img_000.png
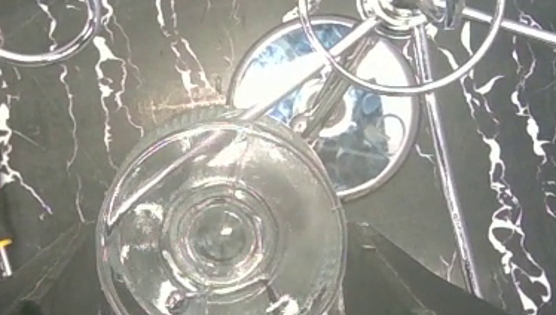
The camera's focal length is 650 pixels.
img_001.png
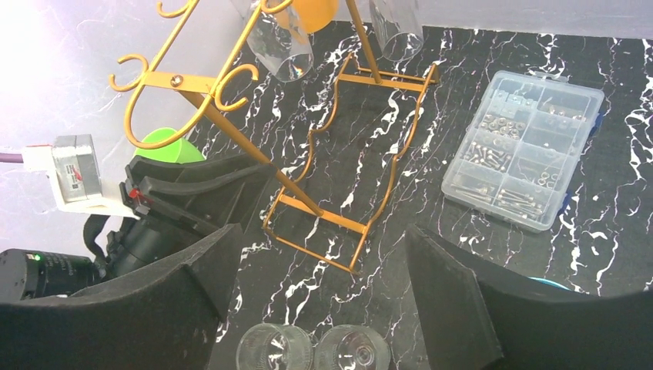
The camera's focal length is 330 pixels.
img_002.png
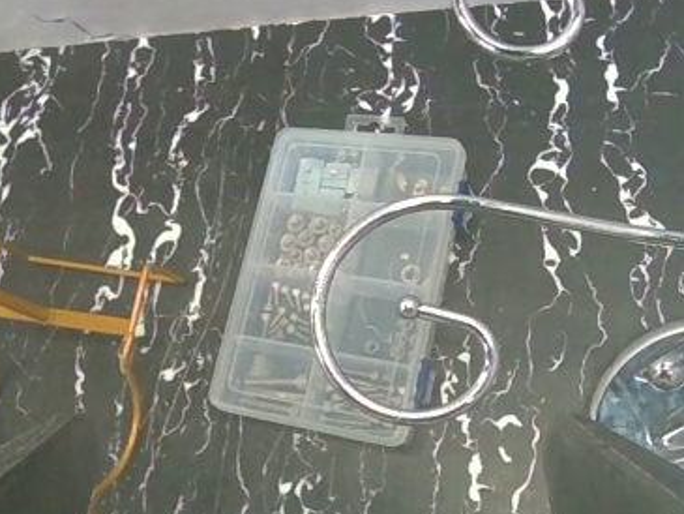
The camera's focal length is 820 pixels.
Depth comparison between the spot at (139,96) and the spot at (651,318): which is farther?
The spot at (139,96)

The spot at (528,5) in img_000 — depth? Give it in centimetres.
50.9 centimeters

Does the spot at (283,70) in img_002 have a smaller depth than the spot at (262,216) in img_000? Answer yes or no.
No

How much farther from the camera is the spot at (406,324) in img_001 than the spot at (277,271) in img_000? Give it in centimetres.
28.9 centimeters

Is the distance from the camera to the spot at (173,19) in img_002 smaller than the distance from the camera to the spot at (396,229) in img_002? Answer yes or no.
No

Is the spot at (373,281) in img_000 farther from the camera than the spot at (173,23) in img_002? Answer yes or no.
No

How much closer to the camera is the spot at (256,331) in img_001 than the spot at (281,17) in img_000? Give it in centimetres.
12.3 centimeters

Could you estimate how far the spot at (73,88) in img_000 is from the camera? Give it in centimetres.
50.4 centimeters

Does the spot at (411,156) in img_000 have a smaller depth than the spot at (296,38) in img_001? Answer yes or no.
No

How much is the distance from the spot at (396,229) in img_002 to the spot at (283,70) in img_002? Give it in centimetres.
19.3 centimeters

